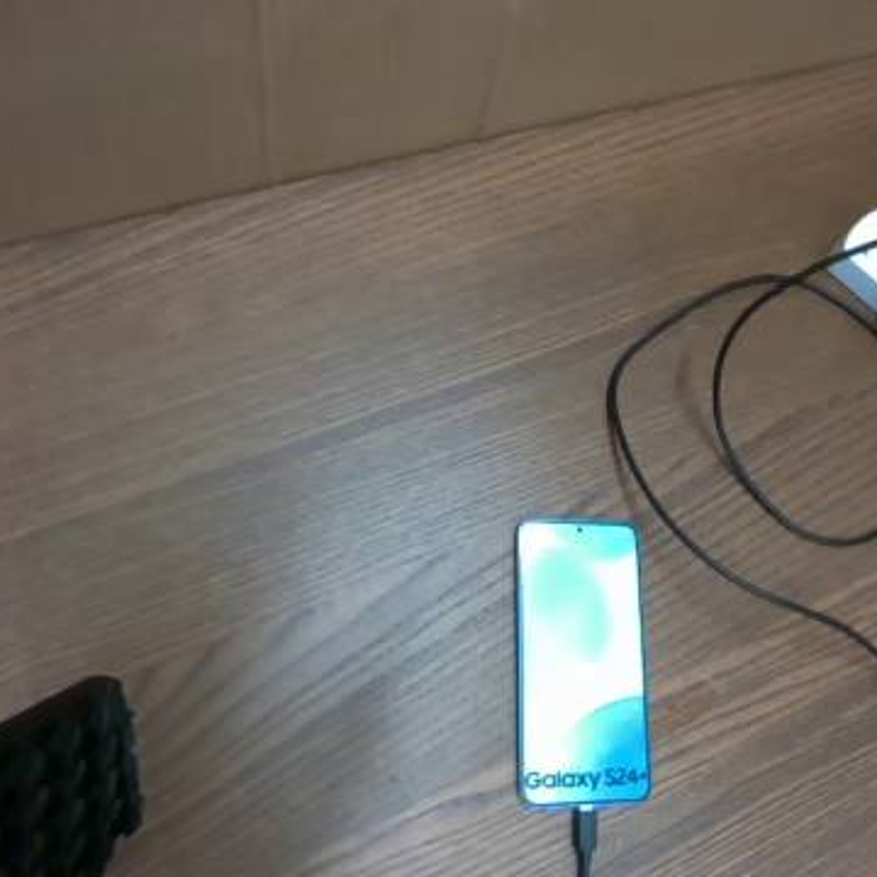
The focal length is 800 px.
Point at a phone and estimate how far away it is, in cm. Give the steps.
Pixel: (583, 739)
Edges: (577, 523), (585, 803)
Size in pixels = √((585 - 577)² + (803 - 523)²) = 280 px
Physical size ≈ 15.6 cm
Depth = focal length × physical size / size in pixels = 800 × 15.6 / 280 = 44.6 cm
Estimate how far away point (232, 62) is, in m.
0.400
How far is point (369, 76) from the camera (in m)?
0.451
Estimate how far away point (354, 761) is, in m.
0.419
